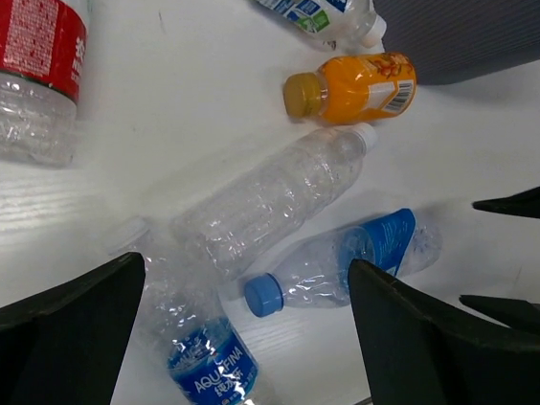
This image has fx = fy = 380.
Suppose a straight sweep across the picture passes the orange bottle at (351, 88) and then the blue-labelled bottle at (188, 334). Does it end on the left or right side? left
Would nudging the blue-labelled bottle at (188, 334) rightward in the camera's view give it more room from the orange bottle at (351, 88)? no
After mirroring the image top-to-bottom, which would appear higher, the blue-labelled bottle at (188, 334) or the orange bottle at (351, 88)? the blue-labelled bottle
